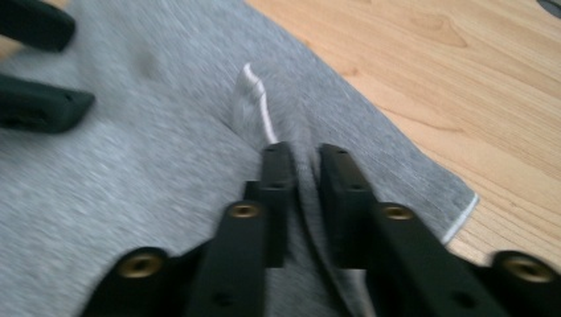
| estimated 3D distance, the surface at [140, 197] to the surface at [57, 171] | 1.4 in |
| the surface at [148, 140] depth value | 4.8 in |
| camera range to the surface at [176, 102] | 5.5 in |
| dist the surface at [176, 102] to the surface at [151, 13] | 2.7 in |
| direct distance the surface at [324, 17]–the surface at [148, 140] | 5.2 in |
| depth at the surface at [102, 77] | 5.6 in |
| the surface at [324, 17] depth from viewpoint | 7.1 in |
| depth at the surface at [140, 197] | 4.3 in |
